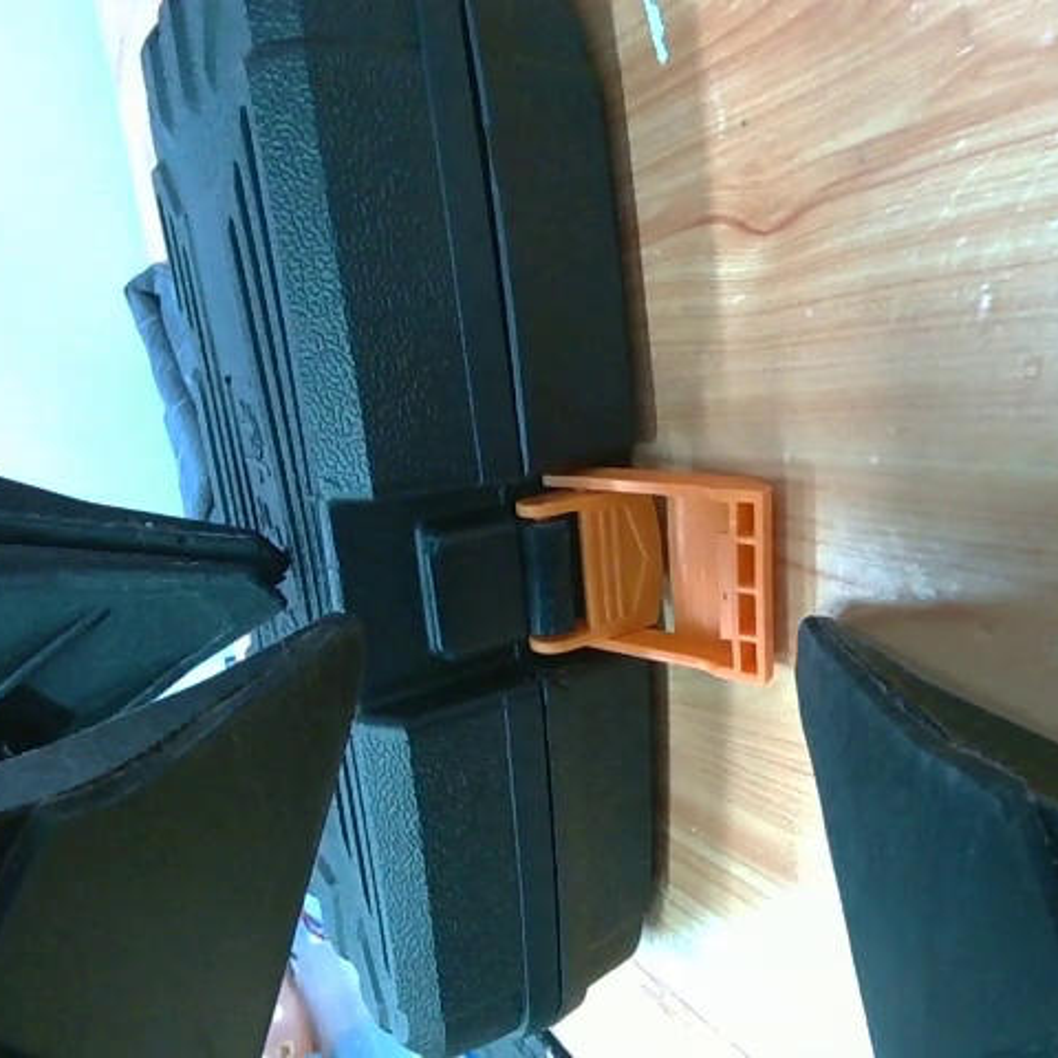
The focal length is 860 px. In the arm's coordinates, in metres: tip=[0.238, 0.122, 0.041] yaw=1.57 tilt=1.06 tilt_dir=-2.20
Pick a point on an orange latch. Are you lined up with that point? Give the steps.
Orange latch: pixel (717, 629)
Where the gripper would land if lowered vertically: (703, 599)
Gap right in the picture ≈ 0.003 m
Gap up in the picture ≈ -0.006 m
Picture right, in the arm's axes = (cos(yaw), sin(yaw)) = (cos(1.57), sin(1.57)) = (0.001, 1.000)
Picture up, in the arm's axes = (-sin(yaw), cos(yaw)) = (-1.000, 0.001)
Move = gap right × picture right + gap up × picture up = 0.003 × (0.001, 1.000) + (-0.006) × (-1.000, 0.001) = (0.006, 0.003) m
Goal = tip + move = (0.238, 0.122) + (0.006, 0.003) = (0.244, 0.125) m
Distance to move = √(0.006² + 0.003²) = 0.007 m
Lined up (within 0.02 m)? 0.007 < 0.02, so yes
